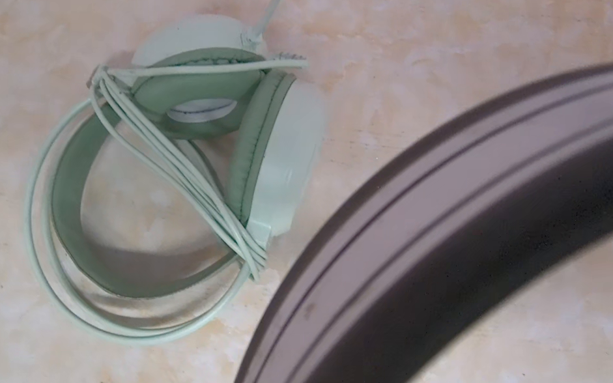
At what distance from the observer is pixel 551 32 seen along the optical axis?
0.433m

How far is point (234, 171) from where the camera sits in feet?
0.865

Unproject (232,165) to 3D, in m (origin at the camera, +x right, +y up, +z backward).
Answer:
(-0.046, 0.015, -0.263)

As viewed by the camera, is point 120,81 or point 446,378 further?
point 446,378

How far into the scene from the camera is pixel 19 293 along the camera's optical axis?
29.6cm

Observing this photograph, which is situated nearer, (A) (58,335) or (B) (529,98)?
(B) (529,98)

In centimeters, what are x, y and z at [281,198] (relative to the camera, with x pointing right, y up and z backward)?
(-1.7, -0.5, -26.9)

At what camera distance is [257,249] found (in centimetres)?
27.8

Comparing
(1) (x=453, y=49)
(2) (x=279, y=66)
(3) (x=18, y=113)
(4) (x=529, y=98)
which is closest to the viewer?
(4) (x=529, y=98)

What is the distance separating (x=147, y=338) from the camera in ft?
0.917

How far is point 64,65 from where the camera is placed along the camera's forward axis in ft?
1.146

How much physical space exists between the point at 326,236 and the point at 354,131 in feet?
1.001

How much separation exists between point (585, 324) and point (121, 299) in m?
0.353

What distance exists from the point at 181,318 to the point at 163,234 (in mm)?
63

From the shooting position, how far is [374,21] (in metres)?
0.408

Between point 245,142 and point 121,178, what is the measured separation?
134 millimetres

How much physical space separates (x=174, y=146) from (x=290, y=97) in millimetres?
75

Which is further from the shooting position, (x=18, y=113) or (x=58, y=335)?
(x=18, y=113)

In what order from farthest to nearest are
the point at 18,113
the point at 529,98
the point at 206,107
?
the point at 18,113, the point at 206,107, the point at 529,98

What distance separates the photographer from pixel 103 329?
0.301 metres

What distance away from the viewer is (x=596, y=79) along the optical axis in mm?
71

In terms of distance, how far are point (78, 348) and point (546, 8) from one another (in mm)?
470

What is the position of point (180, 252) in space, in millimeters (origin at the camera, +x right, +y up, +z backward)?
(-100, -44, -327)
